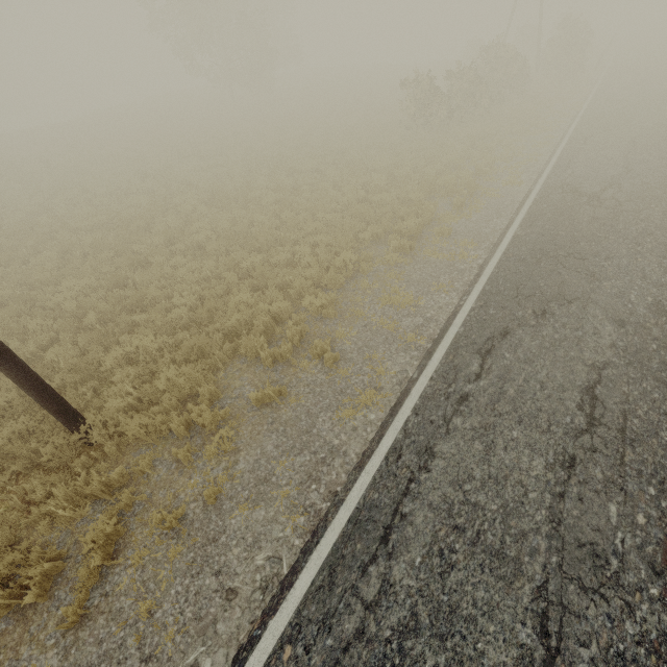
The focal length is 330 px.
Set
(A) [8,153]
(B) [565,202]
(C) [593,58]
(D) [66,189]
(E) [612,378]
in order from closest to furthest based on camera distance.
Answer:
(E) [612,378] → (B) [565,202] → (D) [66,189] → (A) [8,153] → (C) [593,58]

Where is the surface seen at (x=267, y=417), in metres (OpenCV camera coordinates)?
(-1.19, 1.51, 6.01)

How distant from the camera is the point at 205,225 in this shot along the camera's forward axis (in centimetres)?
1163

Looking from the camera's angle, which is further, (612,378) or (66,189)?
(66,189)

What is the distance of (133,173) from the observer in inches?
703

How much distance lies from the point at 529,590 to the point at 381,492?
1896mm

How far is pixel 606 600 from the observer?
3.55 meters

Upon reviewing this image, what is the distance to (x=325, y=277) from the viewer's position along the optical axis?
27.7 ft

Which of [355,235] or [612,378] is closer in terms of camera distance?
[612,378]

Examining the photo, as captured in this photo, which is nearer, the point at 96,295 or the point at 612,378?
the point at 612,378

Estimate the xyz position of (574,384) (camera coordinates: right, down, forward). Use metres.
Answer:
(4.03, 0.84, 5.57)

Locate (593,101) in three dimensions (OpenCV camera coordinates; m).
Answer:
(15.40, -13.73, 19.75)

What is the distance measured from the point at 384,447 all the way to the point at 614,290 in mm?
6236

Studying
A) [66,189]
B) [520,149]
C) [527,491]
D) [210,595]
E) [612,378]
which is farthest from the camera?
[66,189]

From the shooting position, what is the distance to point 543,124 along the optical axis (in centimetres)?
1791

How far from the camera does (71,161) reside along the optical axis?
2073 centimetres

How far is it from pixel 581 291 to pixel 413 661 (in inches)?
290

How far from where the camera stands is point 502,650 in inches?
133

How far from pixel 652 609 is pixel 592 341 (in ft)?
13.6

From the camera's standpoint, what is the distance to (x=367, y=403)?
5.94 meters

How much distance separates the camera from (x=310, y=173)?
1559 cm

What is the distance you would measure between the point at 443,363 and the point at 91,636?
628cm

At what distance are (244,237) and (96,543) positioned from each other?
31.3 feet
